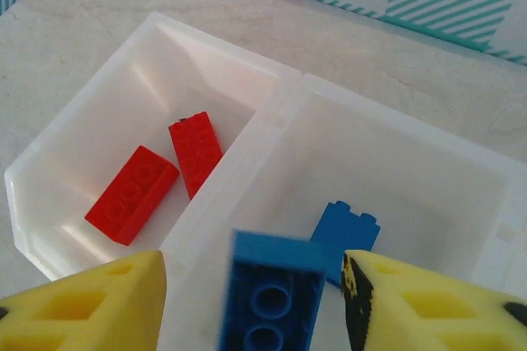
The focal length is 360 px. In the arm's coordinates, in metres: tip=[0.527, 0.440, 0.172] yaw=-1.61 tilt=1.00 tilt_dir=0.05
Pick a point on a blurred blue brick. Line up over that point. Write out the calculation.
Blurred blue brick: at (270, 298)
Spot straight below the gripper: (253, 269)
Gap right in the picture ~ 0.004 m
Gap up in the picture ~ -0.007 m
Picture right, in the arm's axes = (cos(yaw), sin(yaw)) = (cos(-1.61), sin(-1.61)) = (-0.039, -0.999)
Picture up, in the arm's axes = (-sin(yaw), cos(yaw)) = (0.999, -0.039)
Move = gap right * picture right + gap up * picture up = 0.004 * (-0.039, -0.999) + (-0.007) * (0.999, -0.039) = (-0.007, -0.004) m
Goal = tip + move = (0.527, 0.440) + (-0.007, -0.004) = (0.520, 0.436) m
Length of the move = sqrt((-0.007)**2 + (-0.004)**2) = 0.008 m
Lined up before the move (within 0.02 m)? 0.008 < 0.02, so yes
